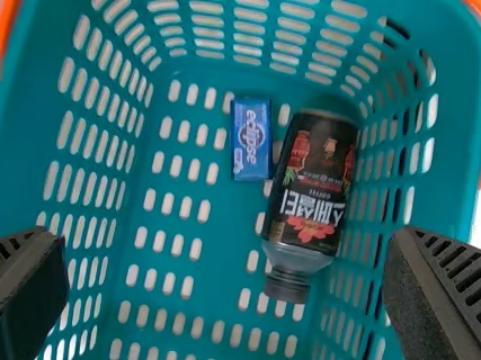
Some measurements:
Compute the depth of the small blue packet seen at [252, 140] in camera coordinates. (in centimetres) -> ~40.1 centimetres
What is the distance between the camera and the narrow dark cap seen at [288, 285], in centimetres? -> ~37.1 centimetres
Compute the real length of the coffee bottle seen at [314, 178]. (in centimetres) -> ~16.0 centimetres
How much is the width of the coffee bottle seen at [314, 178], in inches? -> ~2.5 inches
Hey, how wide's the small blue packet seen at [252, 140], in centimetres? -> ~3.6 centimetres
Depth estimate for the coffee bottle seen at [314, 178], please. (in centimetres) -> ~36.1 centimetres
